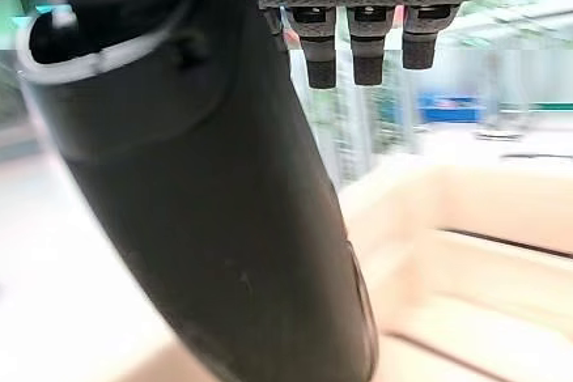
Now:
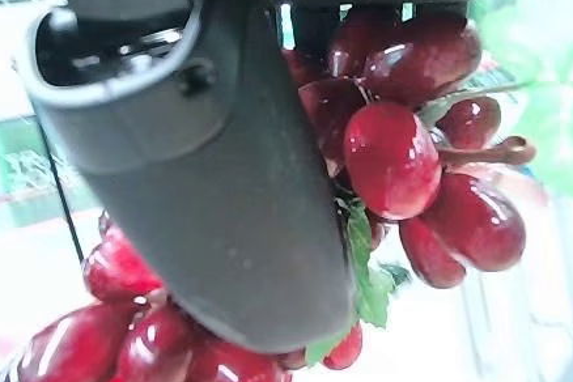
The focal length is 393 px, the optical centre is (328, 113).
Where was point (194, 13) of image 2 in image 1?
moved
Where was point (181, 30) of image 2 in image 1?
moved
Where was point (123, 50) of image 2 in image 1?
moved
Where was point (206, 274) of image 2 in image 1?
moved
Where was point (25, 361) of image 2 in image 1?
out of view
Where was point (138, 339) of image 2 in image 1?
out of view
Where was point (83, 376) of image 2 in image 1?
out of view
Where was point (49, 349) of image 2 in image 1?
out of view
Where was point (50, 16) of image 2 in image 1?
on the gripper
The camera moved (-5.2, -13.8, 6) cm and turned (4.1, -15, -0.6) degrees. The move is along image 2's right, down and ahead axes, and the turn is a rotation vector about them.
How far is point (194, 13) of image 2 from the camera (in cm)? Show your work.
Same point in image 1: it moved, so can't triangulate
Depth ≈ 5.1 cm
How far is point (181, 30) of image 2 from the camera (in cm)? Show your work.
Same point in image 1: it moved, so can't triangulate
Depth ≈ 5.4 cm
